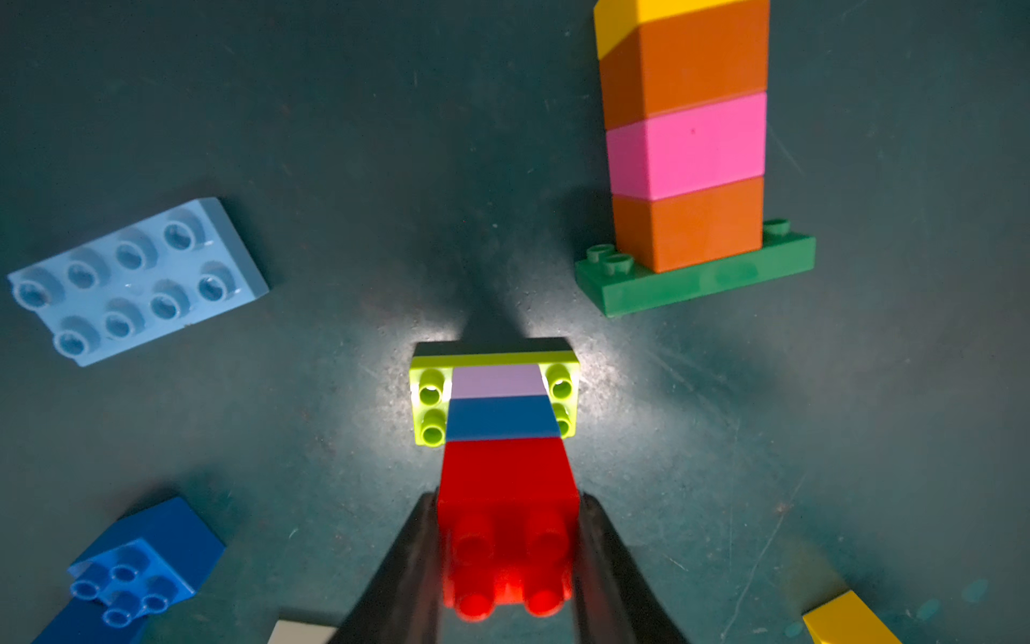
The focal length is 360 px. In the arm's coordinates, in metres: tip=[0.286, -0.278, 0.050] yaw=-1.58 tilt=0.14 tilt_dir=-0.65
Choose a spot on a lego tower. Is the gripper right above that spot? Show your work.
Lego tower: at (501, 415)
Spot straight below the gripper: (501, 423)
Error right in the picture ~ -0.001 m
Error up in the picture ~ 0.024 m
Picture right, in the arm's axes = (cos(yaw), sin(yaw)) = (cos(-1.58), sin(-1.58)) = (-0.009, -1.000)
Picture up, in the arm's axes = (-sin(yaw), cos(yaw)) = (1.000, -0.009)
Move = error right * picture right + error up * picture up = -0.001 * (-0.009, -1.000) + 0.024 * (1.000, -0.009) = (0.024, 0.001) m
New position = tip + move = (0.286, -0.278) + (0.024, 0.001) = (0.310, -0.277) m
Length of the move = sqrt(0.024**2 + 0.001**2) = 0.024 m
Lined up (within 0.02 m)? 0.024 >= 0.02, so no
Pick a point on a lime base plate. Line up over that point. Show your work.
Lime base plate: at (429, 390)
Spot straight below the gripper: (501, 423)
Error right in the picture ~ -0.024 m
Error up in the picture ~ 0.017 m
Picture right, in the arm's axes = (cos(yaw), sin(yaw)) = (cos(-1.58), sin(-1.58)) = (-0.009, -1.000)
Picture up, in the arm's axes = (-sin(yaw), cos(yaw)) = (1.000, -0.009)
Move = error right * picture right + error up * picture up = -0.024 * (-0.009, -1.000) + 0.017 * (1.000, -0.009) = (0.017, 0.024) m
New position = tip + move = (0.286, -0.278) + (0.017, 0.024) = (0.303, -0.254) m
Length of the move = sqrt(0.017**2 + 0.024**2) = 0.029 m
Already lined up (within 0.02 m)? 0.029 >= 0.02, so no
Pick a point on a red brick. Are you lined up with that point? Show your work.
Red brick: at (506, 490)
Spot straight below the gripper: (501, 423)
Error right in the picture ~ -0.002 m
Error up in the picture ~ 0.024 m (as if seen from straight overhead; perspective puts the point's pixel below the landing spot)
Picture right, in the arm's axes = (cos(yaw), sin(yaw)) = (cos(-1.58), sin(-1.58)) = (-0.009, -1.000)
Picture up, in the arm's axes = (-sin(yaw), cos(yaw)) = (1.000, -0.009)
Move = error right * picture right + error up * picture up = -0.002 * (-0.009, -1.000) + 0.024 * (1.000, -0.009) = (0.024, 0.002) m
New position = tip + move = (0.286, -0.278) + (0.024, 0.002) = (0.310, -0.276) m
Length of the move = sqrt(0.024**2 + 0.002**2) = 0.024 m
Lined up (within 0.02 m)? 0.024 >= 0.02, so no
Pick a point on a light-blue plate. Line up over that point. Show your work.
Light-blue plate: at (133, 279)
Spot straight below the gripper: (501, 423)
Error right in the picture ~ -0.100 m
Error up in the picture ~ 0.055 m
Picture right, in the arm's axes = (cos(yaw), sin(yaw)) = (cos(-1.58), sin(-1.58)) = (-0.009, -1.000)
Picture up, in the arm's axes = (-sin(yaw), cos(yaw)) = (1.000, -0.009)
Move = error right * picture right + error up * picture up = -0.100 * (-0.009, -1.000) + 0.055 * (1.000, -0.009) = (0.056, 0.100) m
New position = tip + move = (0.286, -0.278) + (0.056, 0.100) = (0.342, -0.178) m
Length of the move = sqrt(0.056**2 + 0.100**2) = 0.115 m
Already lined up (within 0.02 m)? 0.115 >= 0.02, so no
